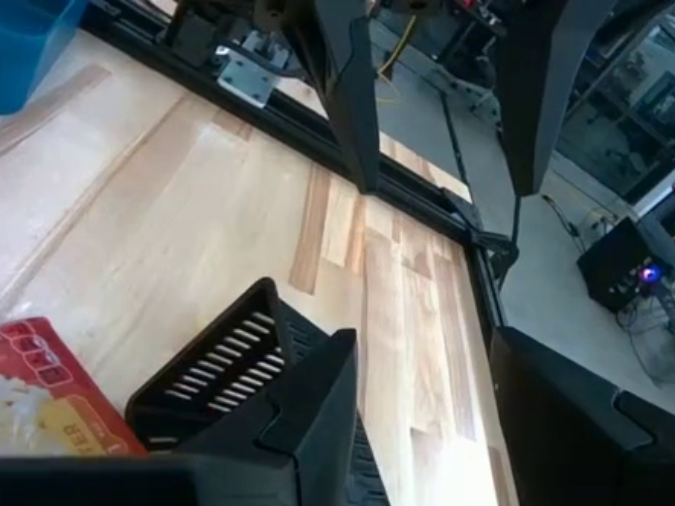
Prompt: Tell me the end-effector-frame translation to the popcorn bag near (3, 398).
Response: Shift 170 millimetres to the left, 64 millimetres down and 75 millimetres forward.

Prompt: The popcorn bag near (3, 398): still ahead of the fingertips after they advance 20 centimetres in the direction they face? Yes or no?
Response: No.

